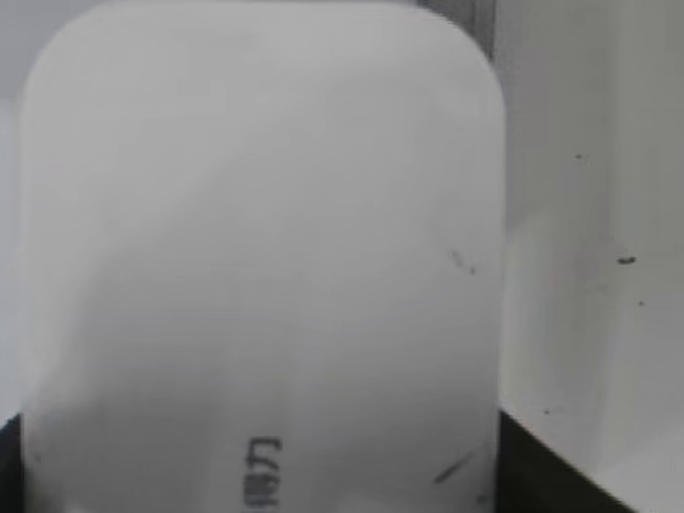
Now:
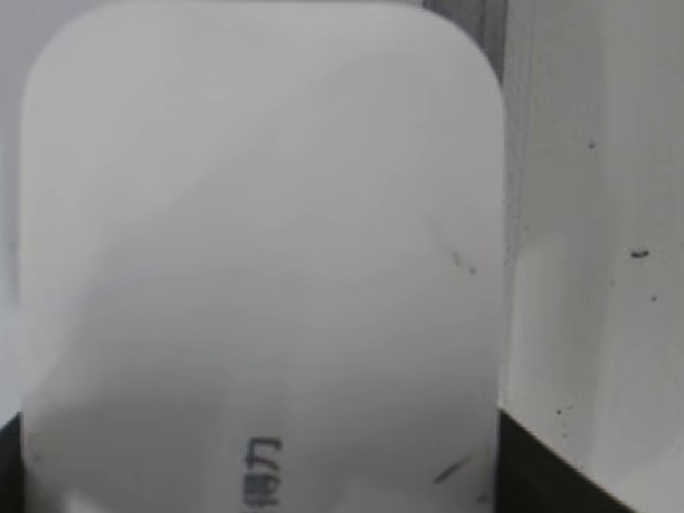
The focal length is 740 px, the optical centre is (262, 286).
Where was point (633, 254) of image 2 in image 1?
[620, 261]
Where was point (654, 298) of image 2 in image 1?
[643, 303]
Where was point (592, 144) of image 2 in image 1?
[582, 151]
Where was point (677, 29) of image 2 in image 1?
[665, 40]
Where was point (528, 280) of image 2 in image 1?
[520, 283]
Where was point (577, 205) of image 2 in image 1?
[567, 210]
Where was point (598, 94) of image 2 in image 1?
[588, 102]
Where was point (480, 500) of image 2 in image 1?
on the gripper
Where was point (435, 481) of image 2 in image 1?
moved
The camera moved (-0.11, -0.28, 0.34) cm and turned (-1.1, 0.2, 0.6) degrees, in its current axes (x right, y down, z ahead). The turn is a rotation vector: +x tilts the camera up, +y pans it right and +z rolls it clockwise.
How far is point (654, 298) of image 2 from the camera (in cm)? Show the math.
Match in image 1: (643, 303)
Lens distortion: small
With the camera's turn undone = (643, 303) rotated by (1.1, -0.2, -0.6) degrees = (640, 285)
Parallax in x = 640 - 654 = -14 px
Pixels from centre = 640 - 262 = 378 px
Depth = (focal length * move right - pixels from centre * move ahead) / parallax = (740 * (-0.11) - 378 * 0.34) / (-14) = (-81.4 - 128.52) / (-14) = -209.92 / (-14) = 15.0 cm
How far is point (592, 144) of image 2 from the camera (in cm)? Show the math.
Match in image 1: (582, 151)
Lens distortion: small
With the camera's turn undone = (582, 151) rotated by (1.1, -0.2, -0.6) degrees = (579, 133)
Parallax in x = 579 - 592 = -13 px
Pixels from centre = 579 - 262 = 317 px
Depth = (focal length * move right - pixels from centre * move ahead) / parallax = (740 * (-0.11) - 317 * 0.34) / (-13) = (-81.4 - 107.78) / (-13) = -189.18 / (-13) = 14.6 cm
